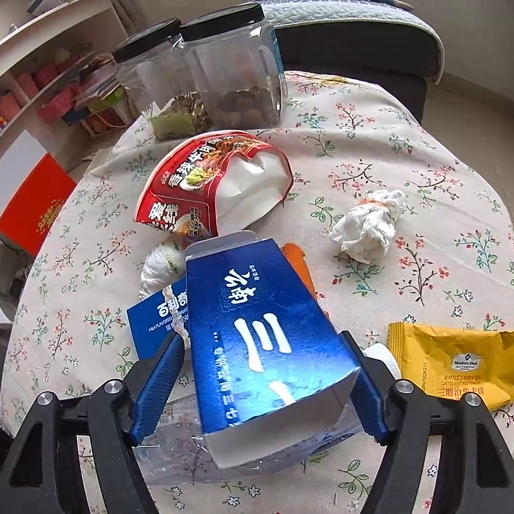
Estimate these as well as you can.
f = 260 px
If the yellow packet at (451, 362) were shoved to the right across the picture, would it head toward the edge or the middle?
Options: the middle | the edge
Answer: the edge
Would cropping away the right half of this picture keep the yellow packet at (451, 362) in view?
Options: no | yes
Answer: no
